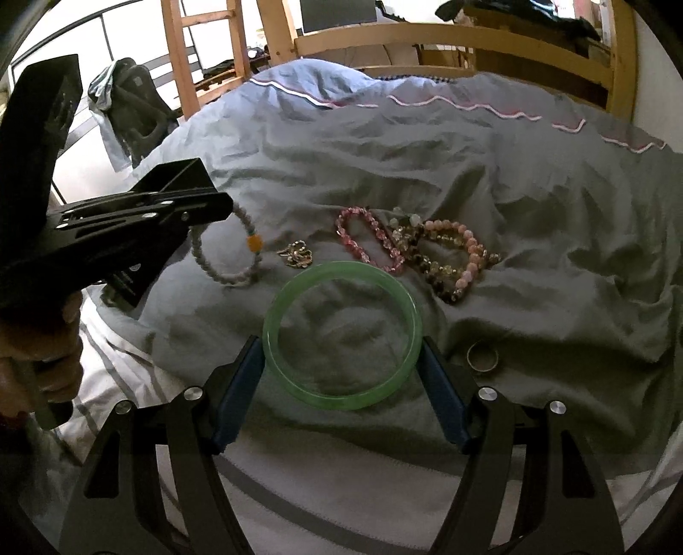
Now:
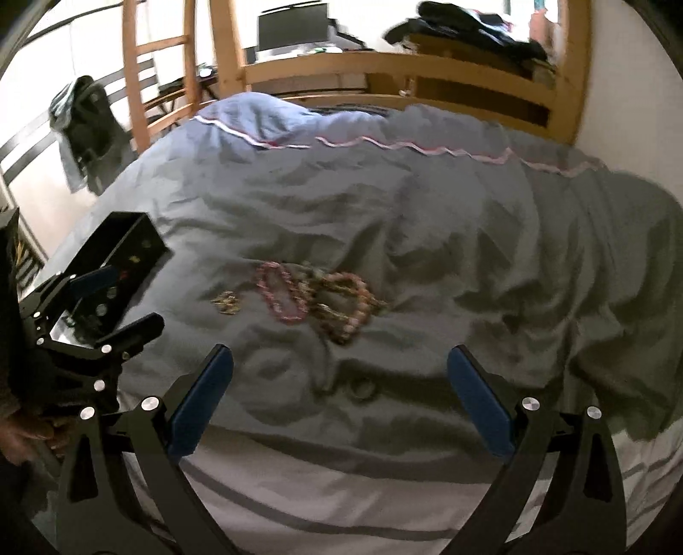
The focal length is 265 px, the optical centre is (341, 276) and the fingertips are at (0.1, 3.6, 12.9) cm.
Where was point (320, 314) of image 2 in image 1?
[420, 266]
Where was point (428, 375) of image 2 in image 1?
[566, 340]
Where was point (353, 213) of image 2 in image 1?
[445, 160]
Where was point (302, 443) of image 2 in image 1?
[417, 439]
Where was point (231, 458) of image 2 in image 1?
[303, 465]
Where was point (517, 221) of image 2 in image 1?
[609, 184]
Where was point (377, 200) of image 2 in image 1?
[471, 146]
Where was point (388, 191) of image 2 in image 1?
[479, 140]
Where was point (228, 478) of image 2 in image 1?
[290, 491]
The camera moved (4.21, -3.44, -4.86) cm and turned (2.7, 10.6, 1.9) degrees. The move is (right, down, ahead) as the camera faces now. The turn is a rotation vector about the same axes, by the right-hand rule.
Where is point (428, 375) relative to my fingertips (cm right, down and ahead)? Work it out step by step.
In image 1: (566, 340)
Lens distortion: too large to triangulate
Depth by eye ≈ 17.8 cm
Right of the camera ≈ 6.4 cm
Down from the camera ≈ 7.3 cm
Offset = (right, down, depth) − fingertips = (6.4, 7.3, 17.8) − (0.1, 3.6, 12.9) = (6.3, 3.7, 4.9) cm
Between the fingers? no
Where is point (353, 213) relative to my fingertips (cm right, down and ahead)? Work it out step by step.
In image 1: (445, 160)
Lens distortion: too large to triangulate
Depth by eye ≈ 29.4 cm
Right of the camera ≈ 1.3 cm
Down from the camera ≈ -7.2 cm
Offset = (right, down, depth) − fingertips = (1.3, -7.2, 29.4) − (0.1, 3.6, 12.9) = (1.2, -10.8, 16.5) cm
Between the fingers? no
